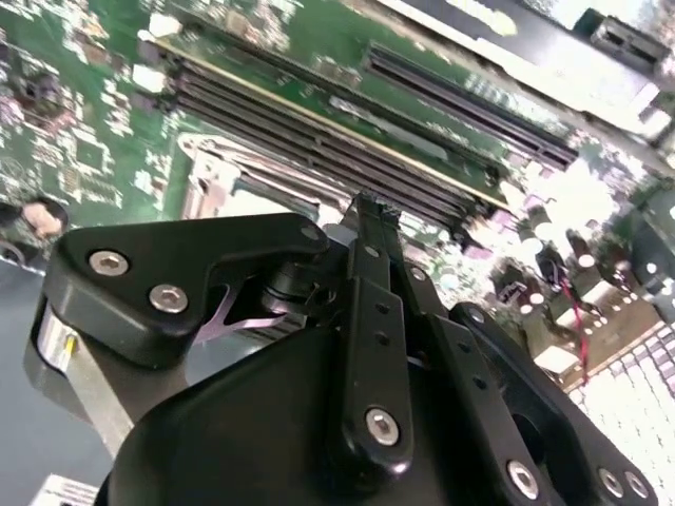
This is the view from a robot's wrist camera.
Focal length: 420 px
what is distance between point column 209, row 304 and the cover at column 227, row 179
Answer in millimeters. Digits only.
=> 107
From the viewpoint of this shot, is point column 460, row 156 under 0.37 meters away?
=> yes
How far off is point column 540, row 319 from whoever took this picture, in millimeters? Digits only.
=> 210
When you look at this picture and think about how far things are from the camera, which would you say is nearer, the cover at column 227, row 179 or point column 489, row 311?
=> cover at column 227, row 179
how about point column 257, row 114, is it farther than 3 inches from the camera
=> yes
